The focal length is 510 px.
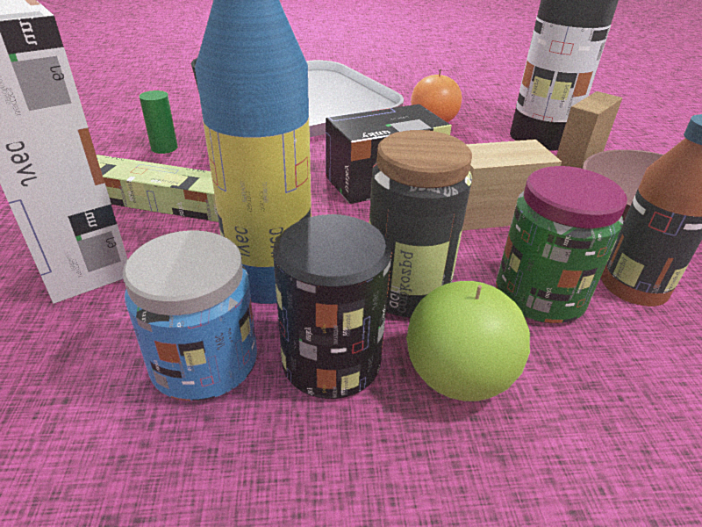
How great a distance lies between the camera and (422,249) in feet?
1.22

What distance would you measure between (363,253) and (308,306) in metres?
0.05

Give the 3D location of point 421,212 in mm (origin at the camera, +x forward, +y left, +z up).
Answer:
(354, -49, 36)

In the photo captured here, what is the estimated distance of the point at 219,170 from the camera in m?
0.36

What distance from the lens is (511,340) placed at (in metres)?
0.32

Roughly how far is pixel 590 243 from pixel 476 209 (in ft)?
0.53

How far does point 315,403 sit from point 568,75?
52.2 cm

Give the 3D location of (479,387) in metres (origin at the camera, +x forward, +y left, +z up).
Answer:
(0.320, -0.081, -0.078)

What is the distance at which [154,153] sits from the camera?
0.65 m

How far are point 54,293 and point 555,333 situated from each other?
413 mm

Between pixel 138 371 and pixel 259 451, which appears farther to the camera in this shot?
pixel 138 371

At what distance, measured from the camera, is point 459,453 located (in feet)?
1.07

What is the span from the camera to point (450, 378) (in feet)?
1.05

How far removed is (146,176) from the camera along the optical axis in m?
0.53

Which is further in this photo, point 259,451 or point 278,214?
point 278,214

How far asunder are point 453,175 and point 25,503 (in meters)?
0.33

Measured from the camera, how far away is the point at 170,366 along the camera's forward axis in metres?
0.32

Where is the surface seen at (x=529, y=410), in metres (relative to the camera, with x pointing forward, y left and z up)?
(0.353, -0.124, -0.102)

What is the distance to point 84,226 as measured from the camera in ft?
1.33

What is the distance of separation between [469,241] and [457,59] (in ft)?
2.12
